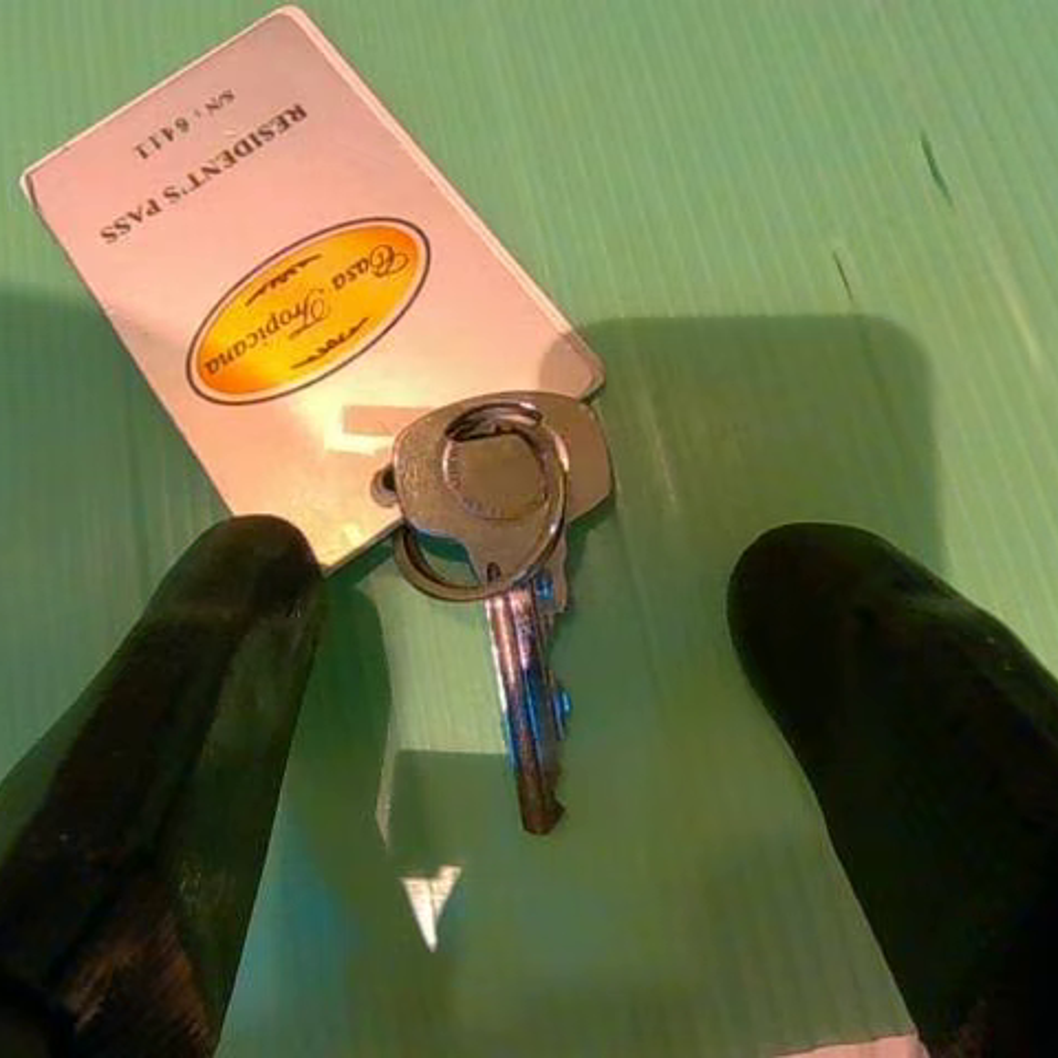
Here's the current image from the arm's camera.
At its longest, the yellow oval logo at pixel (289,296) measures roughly 3.7 cm.
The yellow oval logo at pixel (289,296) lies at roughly 12.0 cm from the camera.
